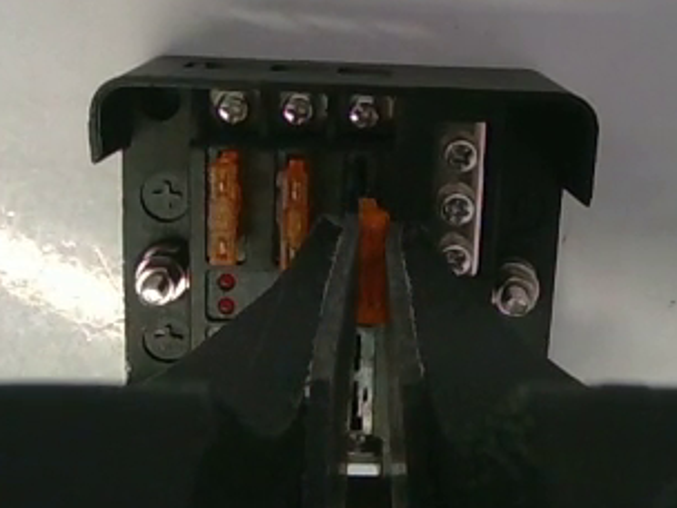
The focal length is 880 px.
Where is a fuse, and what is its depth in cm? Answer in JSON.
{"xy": [226, 172], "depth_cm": 16.8}
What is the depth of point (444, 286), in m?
0.109
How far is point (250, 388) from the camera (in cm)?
7.7
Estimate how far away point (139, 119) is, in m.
0.172
